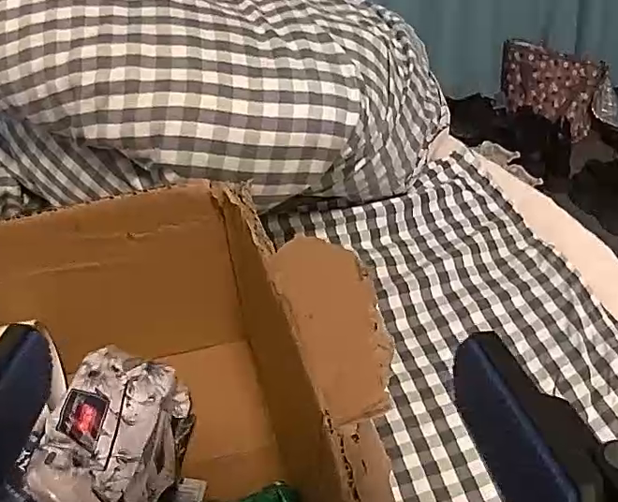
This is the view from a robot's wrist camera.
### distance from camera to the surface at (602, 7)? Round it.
1.79 metres.

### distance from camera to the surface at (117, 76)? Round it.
0.35 metres.

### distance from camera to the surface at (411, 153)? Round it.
0.51 metres.

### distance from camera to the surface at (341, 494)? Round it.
0.20 metres.

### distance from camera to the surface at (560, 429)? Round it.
0.10 metres.

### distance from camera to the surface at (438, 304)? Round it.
0.46 metres.

